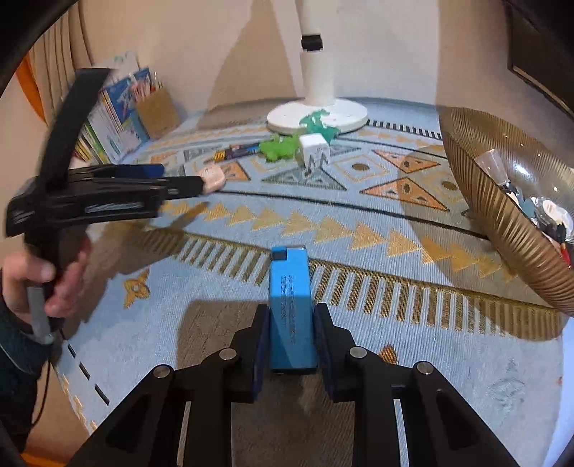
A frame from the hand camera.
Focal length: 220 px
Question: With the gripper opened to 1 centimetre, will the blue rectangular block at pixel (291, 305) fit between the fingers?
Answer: no

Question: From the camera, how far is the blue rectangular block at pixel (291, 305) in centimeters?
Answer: roughly 12.0 centimetres

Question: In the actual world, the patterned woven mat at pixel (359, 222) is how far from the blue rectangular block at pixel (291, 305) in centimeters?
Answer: roughly 8.8 centimetres

